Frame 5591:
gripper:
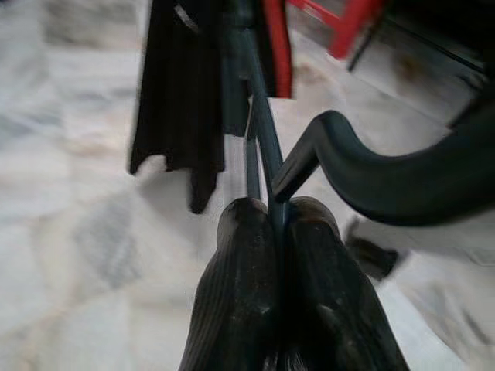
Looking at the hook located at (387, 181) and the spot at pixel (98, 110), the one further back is the spot at pixel (98, 110).
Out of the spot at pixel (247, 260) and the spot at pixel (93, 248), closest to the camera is the spot at pixel (247, 260).
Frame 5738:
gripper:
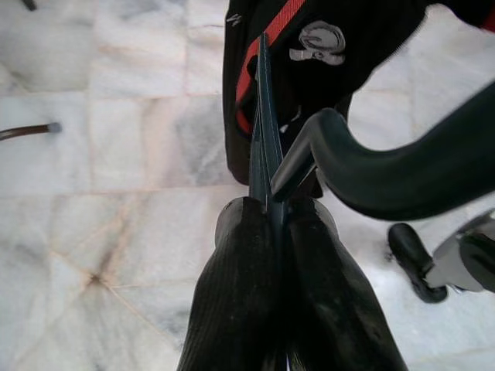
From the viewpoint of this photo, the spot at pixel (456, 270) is 46.9 cm away.
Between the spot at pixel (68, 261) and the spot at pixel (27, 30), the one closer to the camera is the spot at pixel (68, 261).
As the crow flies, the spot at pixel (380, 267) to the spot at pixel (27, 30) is 113.7 cm.
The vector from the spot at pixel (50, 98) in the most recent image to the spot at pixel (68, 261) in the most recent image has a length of 44.9 cm.
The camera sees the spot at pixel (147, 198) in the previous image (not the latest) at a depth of 84.1 cm.
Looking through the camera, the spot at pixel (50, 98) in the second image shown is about 85.1 cm away.
